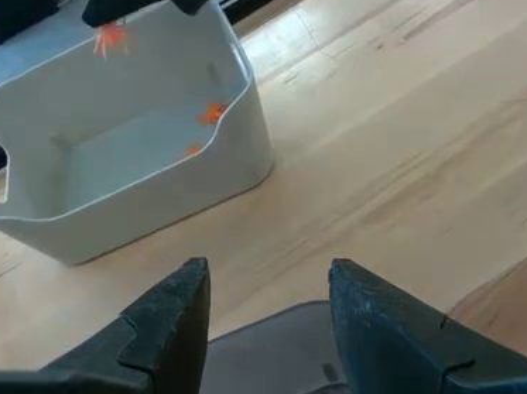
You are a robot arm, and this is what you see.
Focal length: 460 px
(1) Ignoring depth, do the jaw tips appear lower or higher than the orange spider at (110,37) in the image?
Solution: lower
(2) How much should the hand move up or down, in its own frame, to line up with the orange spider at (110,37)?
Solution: up: 5.5 cm
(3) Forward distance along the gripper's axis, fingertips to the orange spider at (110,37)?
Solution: 25.7 cm
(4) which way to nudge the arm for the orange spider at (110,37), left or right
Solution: left
